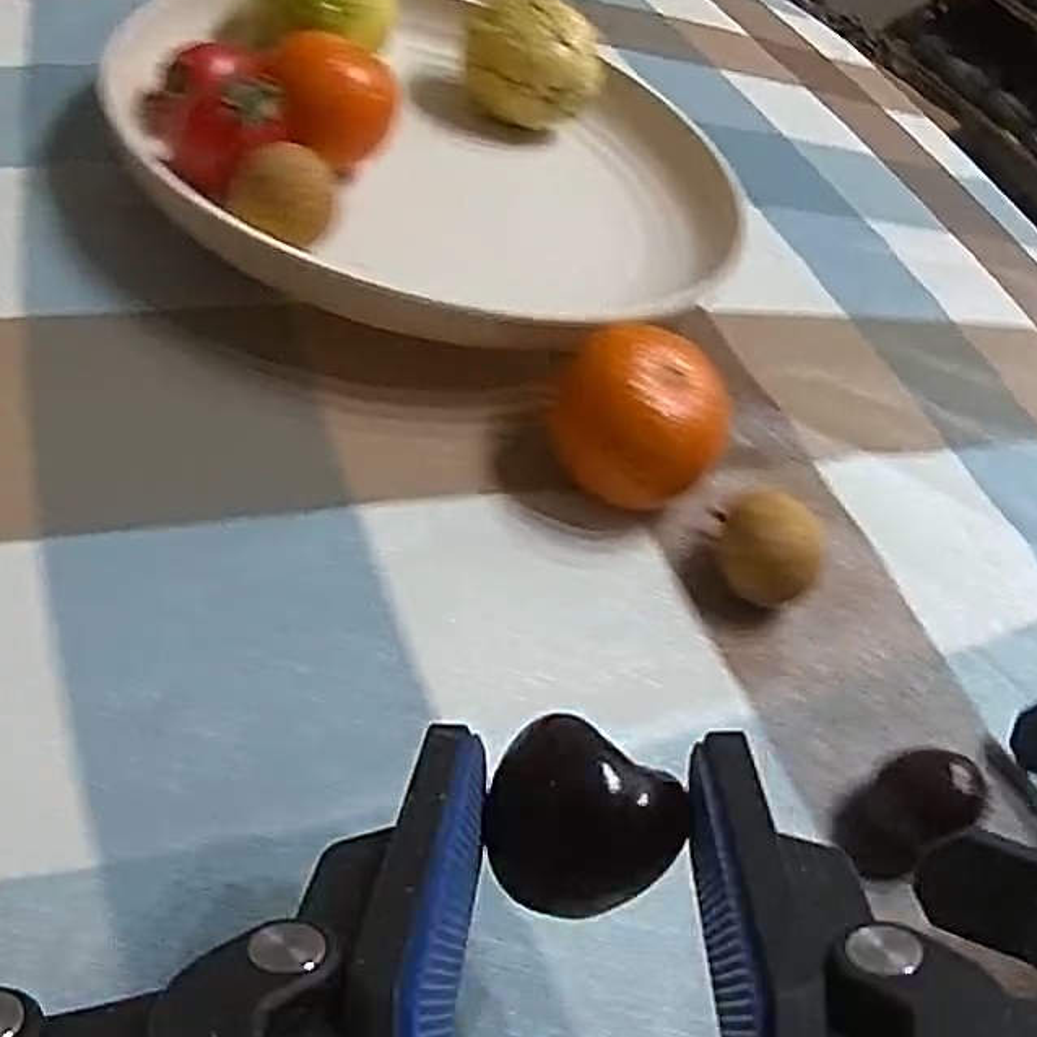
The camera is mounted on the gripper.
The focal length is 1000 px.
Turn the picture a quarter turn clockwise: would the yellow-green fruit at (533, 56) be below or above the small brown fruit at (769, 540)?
Above
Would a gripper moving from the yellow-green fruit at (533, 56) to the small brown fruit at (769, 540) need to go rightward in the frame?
Yes
